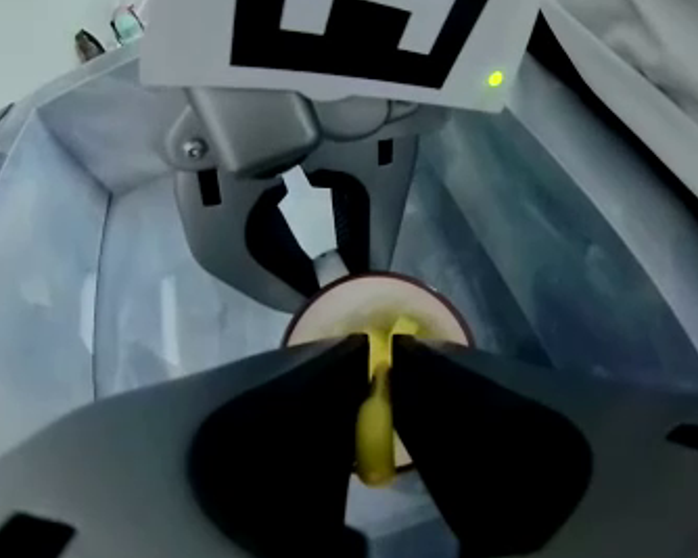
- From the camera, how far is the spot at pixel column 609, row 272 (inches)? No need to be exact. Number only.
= 4
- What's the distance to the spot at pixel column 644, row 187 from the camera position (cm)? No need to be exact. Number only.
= 10
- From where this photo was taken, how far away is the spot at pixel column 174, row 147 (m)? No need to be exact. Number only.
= 0.09
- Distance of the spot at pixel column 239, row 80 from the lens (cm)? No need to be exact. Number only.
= 6
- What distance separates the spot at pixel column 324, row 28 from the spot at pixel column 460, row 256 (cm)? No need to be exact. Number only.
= 20
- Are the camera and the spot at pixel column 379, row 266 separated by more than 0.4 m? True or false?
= False
